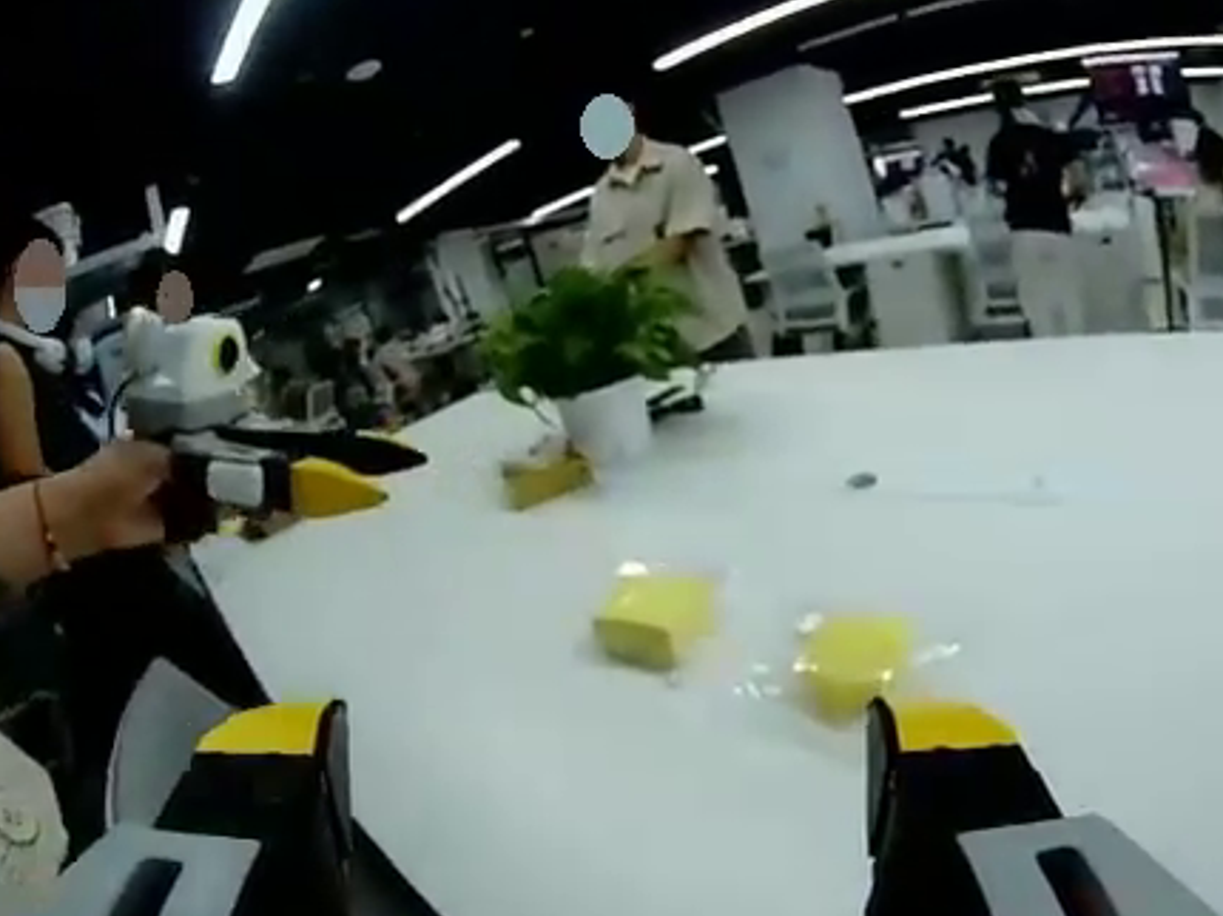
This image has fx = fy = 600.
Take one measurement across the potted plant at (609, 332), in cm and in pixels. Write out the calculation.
Physical size ≈ 26.6 cm
Endpoints: (555, 406), (652, 276)
Apparent size = sqrt((652 - 555)^2 + (406 - 276)^2) = 162 px
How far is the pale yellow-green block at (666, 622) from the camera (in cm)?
49.6
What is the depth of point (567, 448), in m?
0.945
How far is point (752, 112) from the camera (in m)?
5.280
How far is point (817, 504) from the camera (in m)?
0.643
